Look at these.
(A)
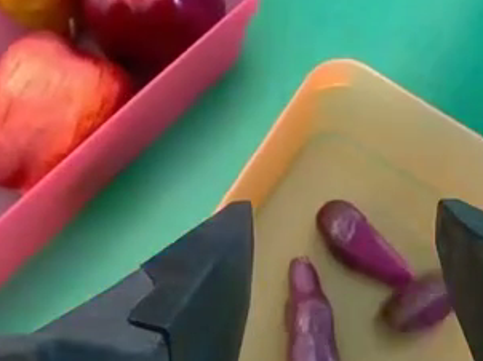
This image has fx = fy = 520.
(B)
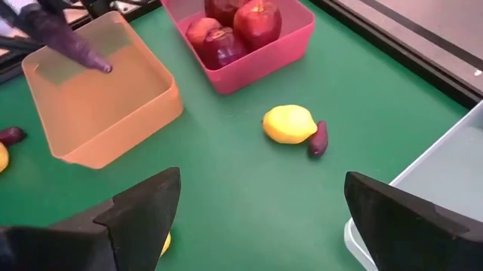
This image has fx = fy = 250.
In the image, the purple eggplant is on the right.
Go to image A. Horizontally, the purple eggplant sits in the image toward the right.
